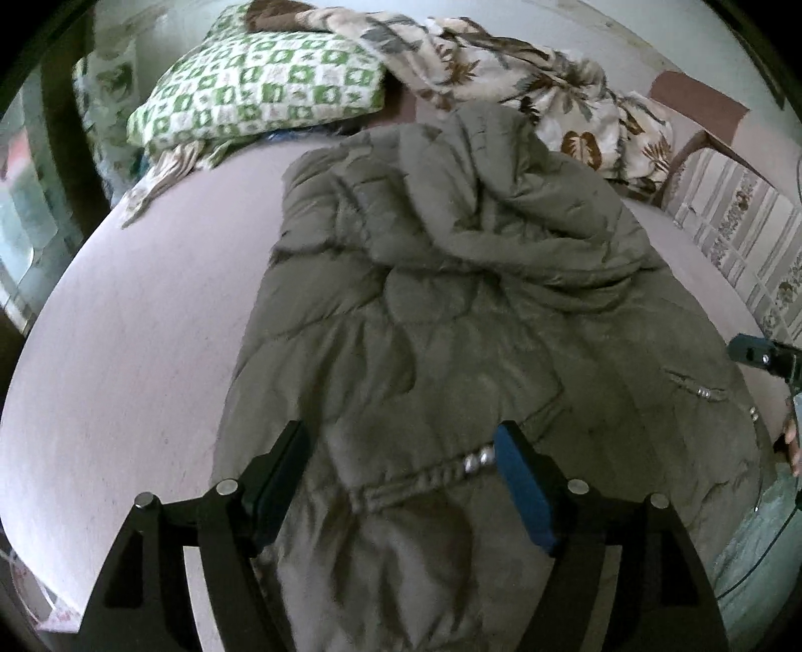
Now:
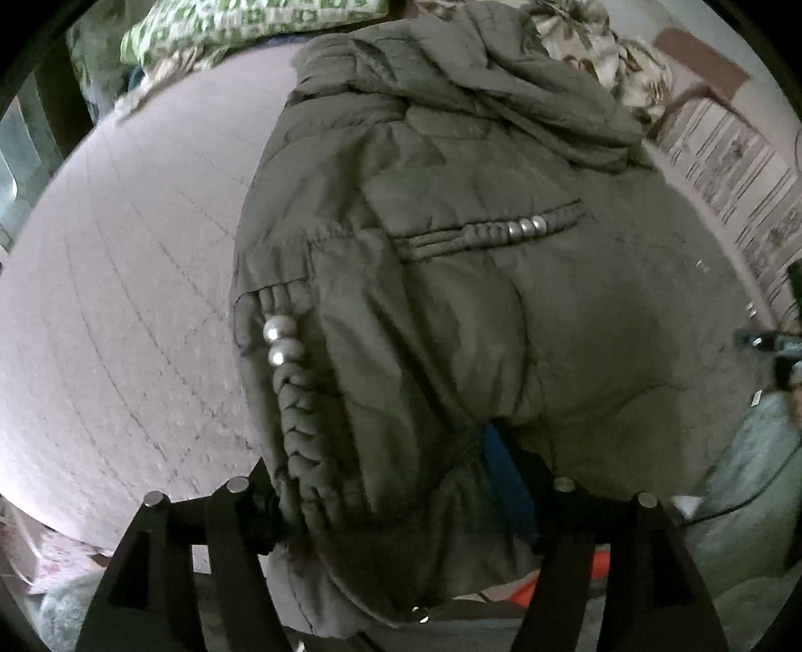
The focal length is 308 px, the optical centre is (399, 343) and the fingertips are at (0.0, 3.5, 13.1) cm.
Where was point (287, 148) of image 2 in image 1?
[260, 353]
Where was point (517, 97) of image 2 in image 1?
[505, 265]
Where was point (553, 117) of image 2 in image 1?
[543, 278]
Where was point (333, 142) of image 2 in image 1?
[300, 354]
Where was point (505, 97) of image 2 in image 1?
[491, 265]
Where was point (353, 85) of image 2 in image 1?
[332, 243]
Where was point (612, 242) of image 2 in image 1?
[585, 440]
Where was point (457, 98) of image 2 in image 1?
[441, 259]
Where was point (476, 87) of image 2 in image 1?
[460, 256]
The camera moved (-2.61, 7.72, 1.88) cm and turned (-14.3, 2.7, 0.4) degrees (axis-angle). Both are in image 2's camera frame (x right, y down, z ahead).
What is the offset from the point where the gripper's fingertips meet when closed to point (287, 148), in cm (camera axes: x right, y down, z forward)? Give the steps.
Same point in image 1: (260, 353)
Lens distortion: too large to triangulate
Depth by eye ~ 13.6 cm
Right of the camera ~ -6.1 cm
Down from the camera ~ -10.7 cm
From the fingertips = (right, down, depth) - fingertips = (-6.1, -10.7, 13.6) - (0.0, 3.5, 13.1) = (-6.1, -14.2, 0.5) cm
If I closed now, would that point be between the fingertips? no
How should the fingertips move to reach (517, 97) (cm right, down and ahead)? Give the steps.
Same point in image 1: (505, 265)
Lens distortion: too large to triangulate
Depth by eye ~ 17.6 cm
Right of the camera ~ 9.6 cm
Down from the camera ~ -19.9 cm
From the fingertips = (right, down, depth) - fingertips = (9.6, -19.9, 17.6) - (0.0, 3.5, 13.1) = (9.6, -23.4, 4.5) cm
If I closed now, would that point be between the fingertips? no
